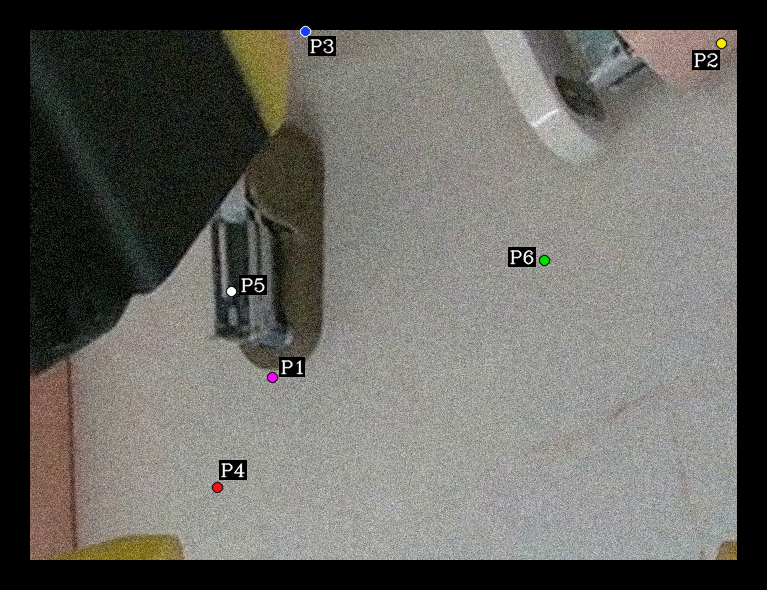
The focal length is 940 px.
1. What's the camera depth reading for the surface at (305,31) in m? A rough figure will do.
0.26 metres.
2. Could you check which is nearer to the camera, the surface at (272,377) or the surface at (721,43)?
The surface at (721,43).
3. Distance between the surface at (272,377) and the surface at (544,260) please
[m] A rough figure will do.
0.09 metres.
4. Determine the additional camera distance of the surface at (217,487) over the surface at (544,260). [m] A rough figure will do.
0.08 metres.
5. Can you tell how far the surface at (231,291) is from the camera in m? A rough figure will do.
0.25 metres.
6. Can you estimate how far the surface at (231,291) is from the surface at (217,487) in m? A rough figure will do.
0.07 metres.
